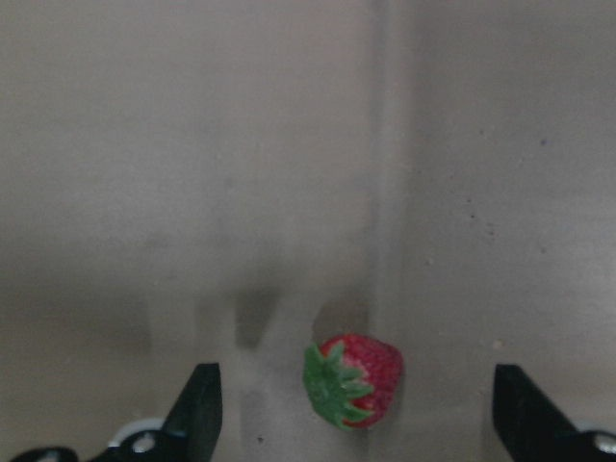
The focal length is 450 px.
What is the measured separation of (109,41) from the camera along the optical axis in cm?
13.8

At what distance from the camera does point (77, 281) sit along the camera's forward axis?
14.8 cm

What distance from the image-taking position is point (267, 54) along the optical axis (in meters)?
0.144

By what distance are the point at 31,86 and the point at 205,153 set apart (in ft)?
0.184

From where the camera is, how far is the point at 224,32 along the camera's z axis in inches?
5.57

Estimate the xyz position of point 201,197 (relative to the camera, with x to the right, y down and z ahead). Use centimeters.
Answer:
(-3.7, -1.1, 14.8)

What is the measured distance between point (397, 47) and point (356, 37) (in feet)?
0.046

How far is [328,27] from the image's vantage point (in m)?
0.145

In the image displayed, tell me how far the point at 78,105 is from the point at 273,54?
0.209 feet

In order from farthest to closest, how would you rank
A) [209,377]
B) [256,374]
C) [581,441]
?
[256,374], [209,377], [581,441]

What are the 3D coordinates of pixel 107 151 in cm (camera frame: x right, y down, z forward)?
(-6.6, -2.5, 14.3)

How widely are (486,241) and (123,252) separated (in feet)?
0.416

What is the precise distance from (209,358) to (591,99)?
0.164 meters

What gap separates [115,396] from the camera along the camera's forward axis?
0.155 metres

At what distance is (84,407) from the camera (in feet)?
0.507

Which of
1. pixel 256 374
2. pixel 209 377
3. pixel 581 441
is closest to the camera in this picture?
pixel 581 441

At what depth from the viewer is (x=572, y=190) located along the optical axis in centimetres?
16.3

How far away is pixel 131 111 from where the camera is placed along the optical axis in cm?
14.2

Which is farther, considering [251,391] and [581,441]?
[251,391]

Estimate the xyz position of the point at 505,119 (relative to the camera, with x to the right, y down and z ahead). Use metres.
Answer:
(0.068, -0.039, 0.156)

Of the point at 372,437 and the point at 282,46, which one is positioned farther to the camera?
the point at 372,437

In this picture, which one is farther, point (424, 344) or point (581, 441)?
point (424, 344)

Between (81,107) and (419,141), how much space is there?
111 millimetres
